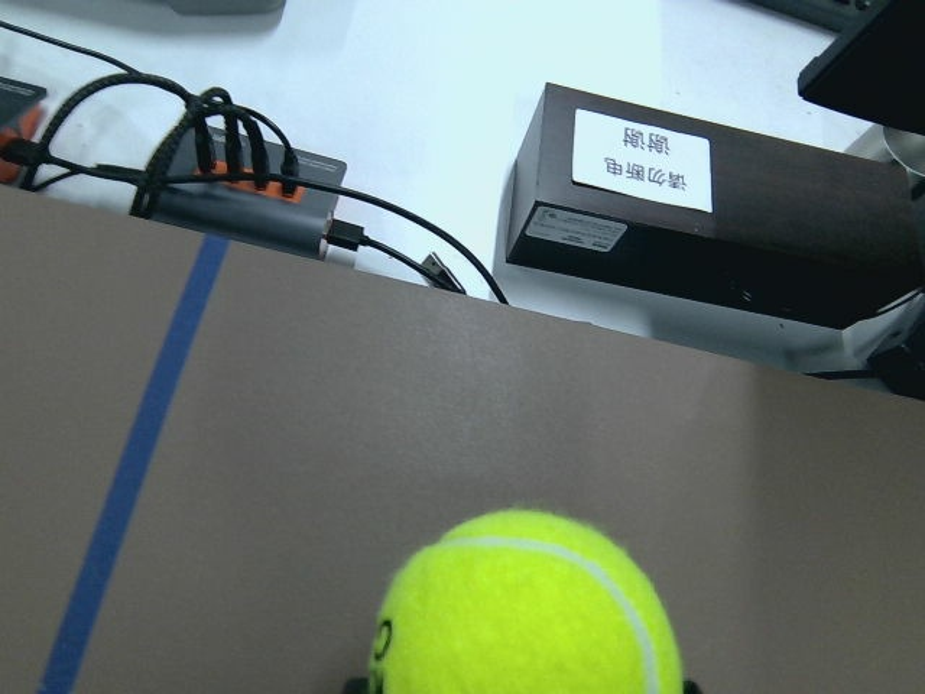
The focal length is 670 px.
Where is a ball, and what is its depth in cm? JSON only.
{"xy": [525, 600], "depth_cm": 12.8}
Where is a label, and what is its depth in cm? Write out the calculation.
Position in the image: (627, 158)
Endpoints: (574, 145), (710, 177)
Span in pixels = √((710 - 574)² + (177 - 145)²) = 140 px
Physical span ≈ 8.1 cm
Distance = focal length · physical span / span in pixels = 670 · 8.1 / 140 = 38.8 cm
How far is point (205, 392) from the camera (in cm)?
24.8
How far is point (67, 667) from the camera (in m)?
0.210
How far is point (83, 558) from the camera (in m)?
0.222
